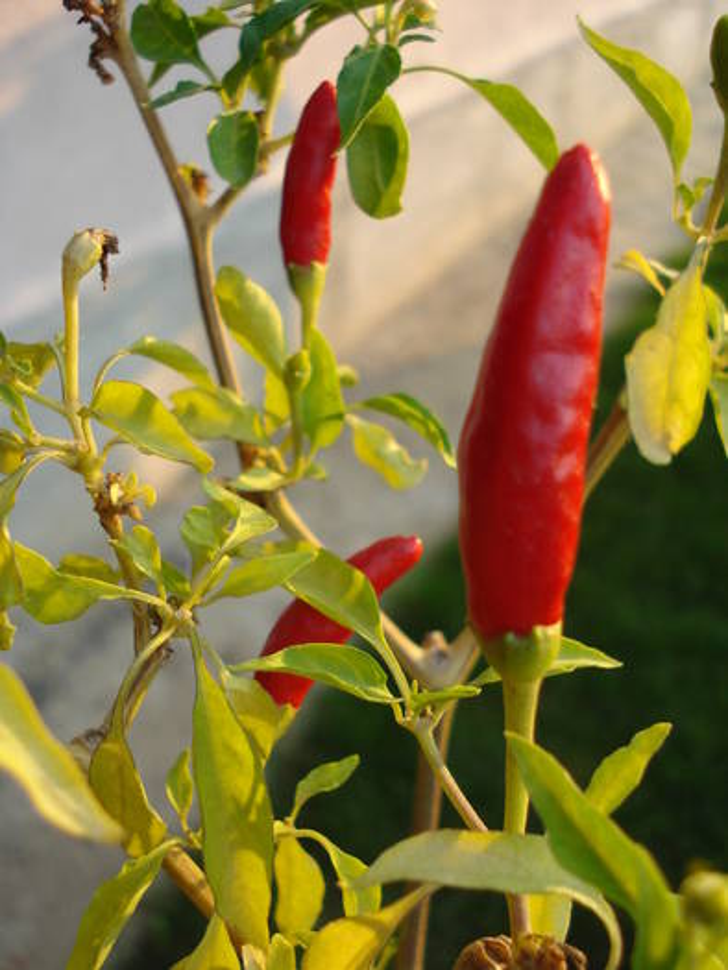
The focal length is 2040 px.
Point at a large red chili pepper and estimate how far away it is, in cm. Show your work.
Position in the image: (536, 409)
Edge pixels: (499, 634), (577, 146)
Size in the image = √((577 − 499)² + (634 − 146)²) = 494 px
Real size ≈ 5.5 cm
Depth = focal length × real size ÷ size in the image = 2040 × 5.5 ÷ 494 = 22.7 cm
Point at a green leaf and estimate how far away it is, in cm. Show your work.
Position in the image: (233, 812)
Edge pixels: (196, 649), (255, 945)
Size in the image = √((255 − 196)² + (945 − 649)²) = 302 px
Real size ≈ 3.5 cm
Depth = focal length × real size ÷ size in the image = 2040 × 3.5 ÷ 302 = 23.6 cm
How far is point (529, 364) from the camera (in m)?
0.224
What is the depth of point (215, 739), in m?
0.239
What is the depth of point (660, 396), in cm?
23.3
